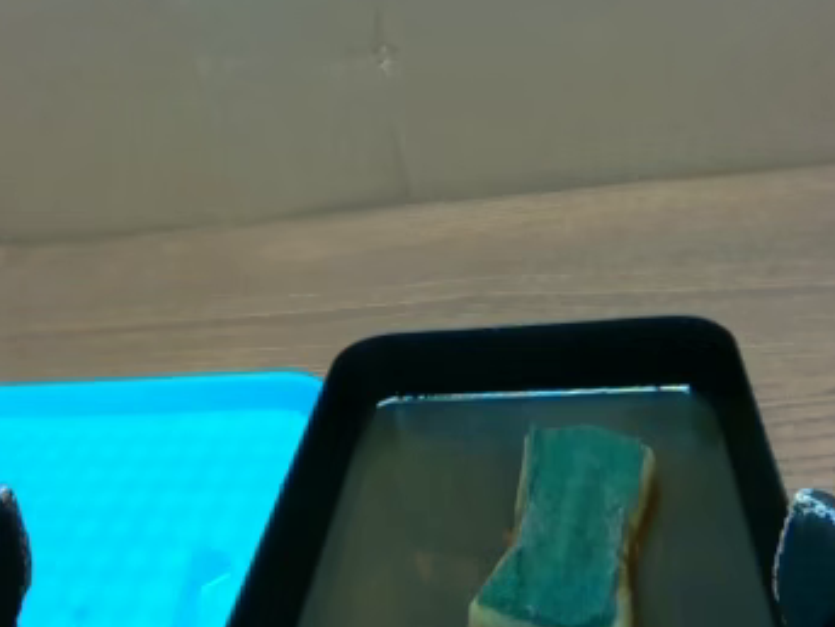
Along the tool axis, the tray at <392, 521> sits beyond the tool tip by 0.18 m.
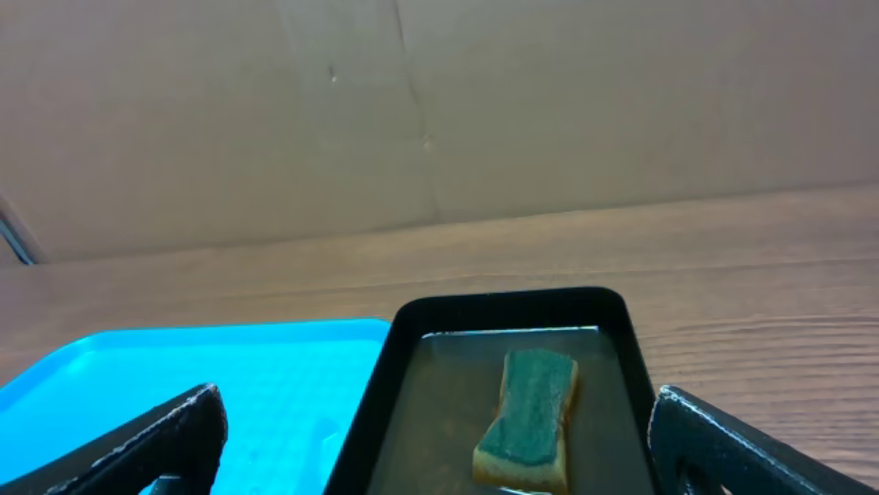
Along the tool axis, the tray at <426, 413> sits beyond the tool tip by 0.17 m.
